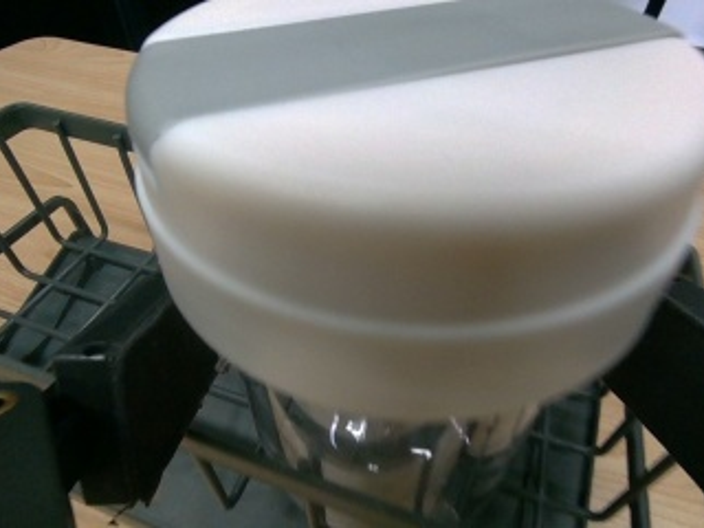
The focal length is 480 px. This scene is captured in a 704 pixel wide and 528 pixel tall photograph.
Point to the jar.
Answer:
[421,221]

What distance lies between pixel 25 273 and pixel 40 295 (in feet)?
0.041

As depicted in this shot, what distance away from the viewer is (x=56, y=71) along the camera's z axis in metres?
0.443

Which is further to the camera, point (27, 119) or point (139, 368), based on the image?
point (27, 119)

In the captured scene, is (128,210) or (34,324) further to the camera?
(128,210)

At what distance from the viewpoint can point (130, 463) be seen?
6.6 centimetres

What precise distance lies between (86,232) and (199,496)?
130 mm

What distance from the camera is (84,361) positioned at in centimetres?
6.2

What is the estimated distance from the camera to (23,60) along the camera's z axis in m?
0.461

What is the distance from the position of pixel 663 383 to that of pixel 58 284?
0.205 metres

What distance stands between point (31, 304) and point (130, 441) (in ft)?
0.522

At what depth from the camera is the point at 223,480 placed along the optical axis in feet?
0.534

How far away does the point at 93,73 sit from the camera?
441 millimetres

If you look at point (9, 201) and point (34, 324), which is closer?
point (34, 324)

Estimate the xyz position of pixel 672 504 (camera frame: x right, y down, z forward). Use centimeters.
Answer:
(12.0, 9.0, 17.6)

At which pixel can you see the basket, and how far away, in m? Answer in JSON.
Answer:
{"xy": [14, 232], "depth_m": 0.190}

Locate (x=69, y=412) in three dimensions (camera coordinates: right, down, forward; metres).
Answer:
(-0.038, 0.020, 0.064)

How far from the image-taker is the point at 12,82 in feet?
1.395

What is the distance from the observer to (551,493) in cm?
15.0
